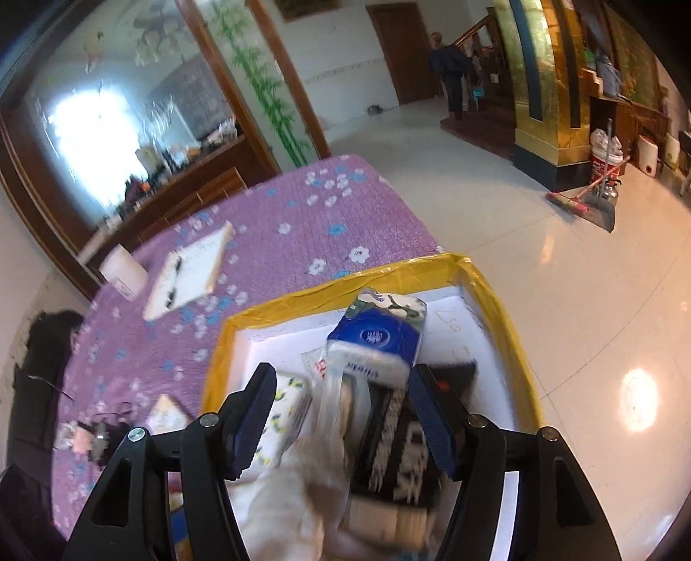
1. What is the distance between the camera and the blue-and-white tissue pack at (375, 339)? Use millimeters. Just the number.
157
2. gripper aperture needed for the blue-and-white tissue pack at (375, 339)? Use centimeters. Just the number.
5.4
